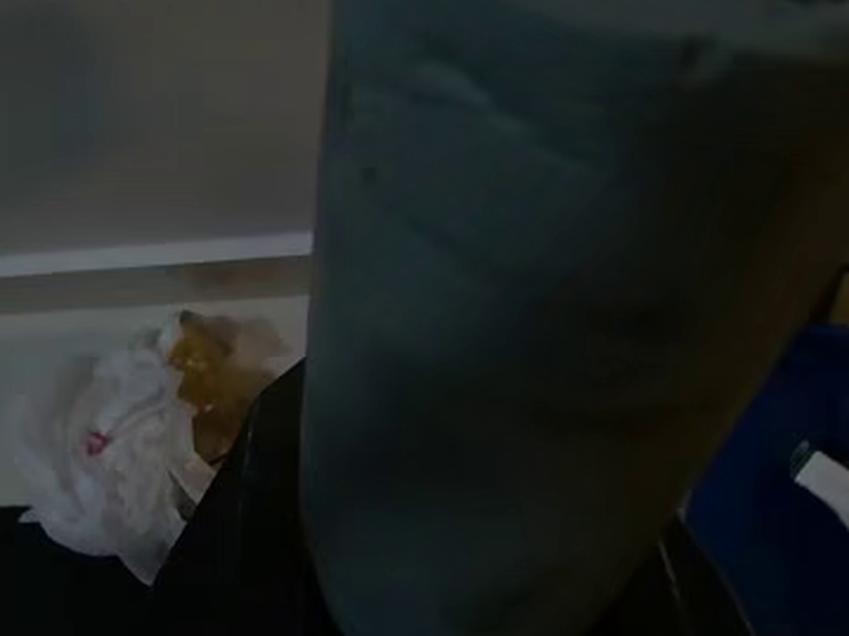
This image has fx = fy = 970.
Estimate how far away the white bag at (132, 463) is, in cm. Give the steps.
Actual size ≈ 10.6 cm
Opposite edges: (32, 494), (192, 445)
Size in pixels = √((192 - 32)² + (494 - 445)²) = 167 px
Depth = focal length × actual size / size in pixels = 970 × 10.6 / 167 = 61.6 cm
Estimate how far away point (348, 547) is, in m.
0.062
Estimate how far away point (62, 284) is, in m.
0.626
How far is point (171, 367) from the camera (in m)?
0.597
